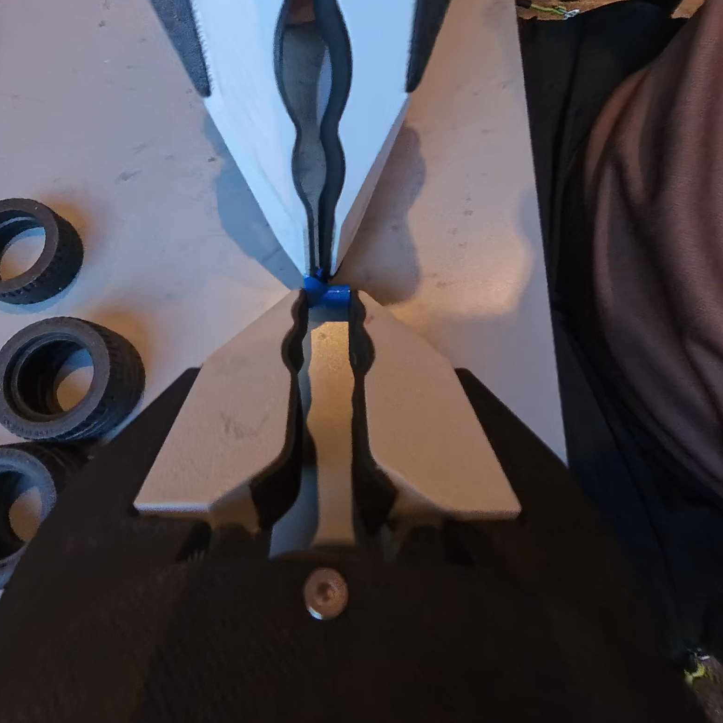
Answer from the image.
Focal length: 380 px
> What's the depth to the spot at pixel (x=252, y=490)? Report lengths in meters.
The camera is 0.068 m from the spot at pixel (x=252, y=490).
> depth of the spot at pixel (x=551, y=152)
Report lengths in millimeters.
The camera is 263 mm from the spot at pixel (x=551, y=152).
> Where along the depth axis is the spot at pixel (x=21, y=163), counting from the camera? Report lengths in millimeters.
Roughly 153 mm.
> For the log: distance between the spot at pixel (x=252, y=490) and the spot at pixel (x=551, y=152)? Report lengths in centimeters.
The distance is about 30.0 cm.
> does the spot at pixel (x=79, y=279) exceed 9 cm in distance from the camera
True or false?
true
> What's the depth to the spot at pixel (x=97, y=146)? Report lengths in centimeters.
Close to 15.7 cm.
